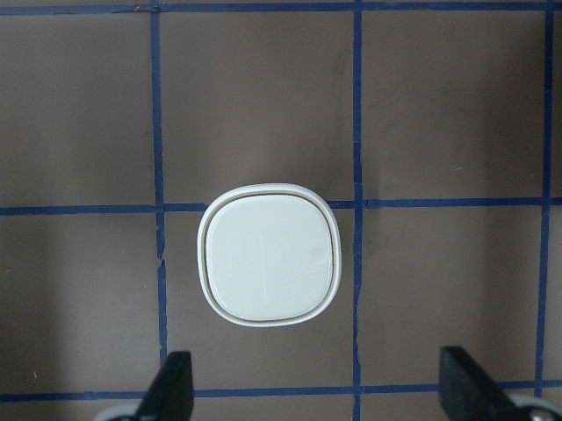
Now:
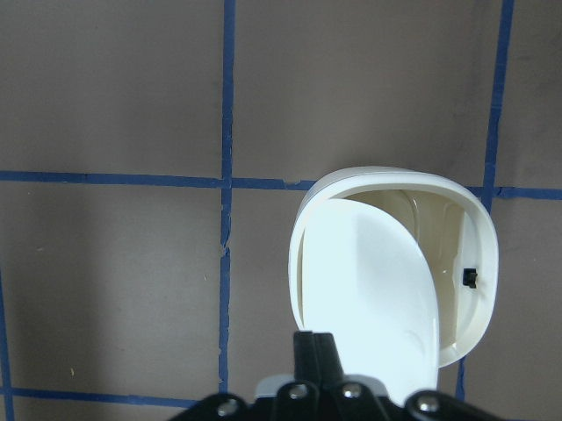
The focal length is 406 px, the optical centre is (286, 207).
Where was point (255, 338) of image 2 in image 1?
[189, 333]
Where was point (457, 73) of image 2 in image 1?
[326, 118]
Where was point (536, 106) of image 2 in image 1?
[386, 140]
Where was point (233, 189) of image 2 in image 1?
[165, 213]
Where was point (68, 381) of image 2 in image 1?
[31, 385]
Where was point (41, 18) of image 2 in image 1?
[10, 89]
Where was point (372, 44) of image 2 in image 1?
[263, 100]
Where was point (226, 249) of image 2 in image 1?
[162, 261]
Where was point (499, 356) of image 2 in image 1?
[382, 332]
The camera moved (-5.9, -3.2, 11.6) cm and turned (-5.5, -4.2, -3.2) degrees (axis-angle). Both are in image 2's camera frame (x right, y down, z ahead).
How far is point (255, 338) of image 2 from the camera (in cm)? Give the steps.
In image 1: (189, 333)
Lens distortion: small
With the camera's turn undone = (189, 333) rotated by (5.5, 4.2, 3.2) degrees = (216, 285)
Shift in y = 285 − 338 = -53 px
Pixels from centre = 285 − 207 = 78 px
Depth = (focal length × move down − pixels from centre × move ahead) ÷ shift = (406 × (-3.2) − 78 × 11.6) ÷ (-53) = (-1299.2 − 904.8) ÷ (-53) = -2204 ÷ (-53) = 41.6 cm
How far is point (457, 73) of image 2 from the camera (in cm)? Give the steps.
In image 1: (326, 118)
Lens distortion: small
With the camera's turn undone = (326, 118) rotated by (5.5, 4.2, 3.2) degrees = (364, 78)
Shift in x = 364 − 457 = -93 px
Pixels from centre = 364 − 286 = 78 px
Depth = (focal length × move right − pixels from centre × move ahead) ÷ shift = (406 × (-5.9) − 78 × 11.6) ÷ (-93) = (-2395.4 − 904.8) ÷ (-93) = -3300.2 ÷ (-93) = 35.5 cm
